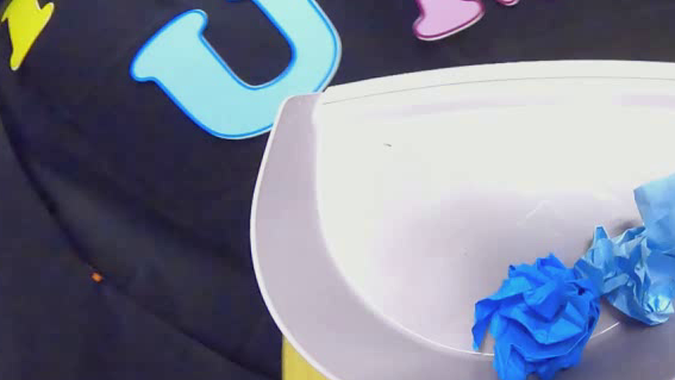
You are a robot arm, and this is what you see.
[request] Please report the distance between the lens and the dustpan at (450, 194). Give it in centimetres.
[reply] 14.9
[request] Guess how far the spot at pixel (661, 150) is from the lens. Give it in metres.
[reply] 0.111
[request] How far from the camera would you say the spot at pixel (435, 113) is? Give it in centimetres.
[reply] 15.6
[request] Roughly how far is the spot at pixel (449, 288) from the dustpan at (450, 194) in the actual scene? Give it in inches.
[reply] 1.7
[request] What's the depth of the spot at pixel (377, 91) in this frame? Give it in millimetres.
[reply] 168
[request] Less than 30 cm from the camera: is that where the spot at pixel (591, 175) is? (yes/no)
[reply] Yes
